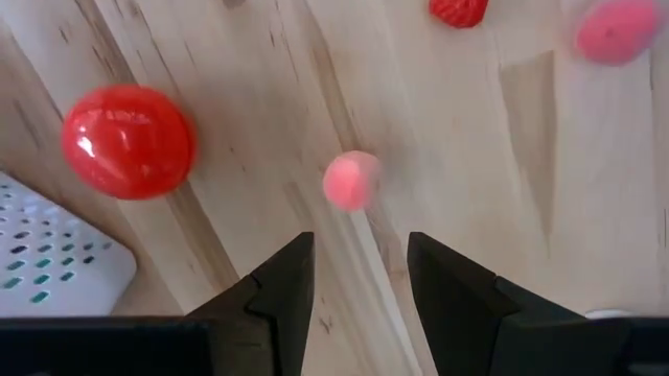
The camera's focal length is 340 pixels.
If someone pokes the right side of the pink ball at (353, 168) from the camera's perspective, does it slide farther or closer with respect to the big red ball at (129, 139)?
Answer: closer
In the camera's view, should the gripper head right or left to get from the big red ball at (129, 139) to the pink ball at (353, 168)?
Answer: right
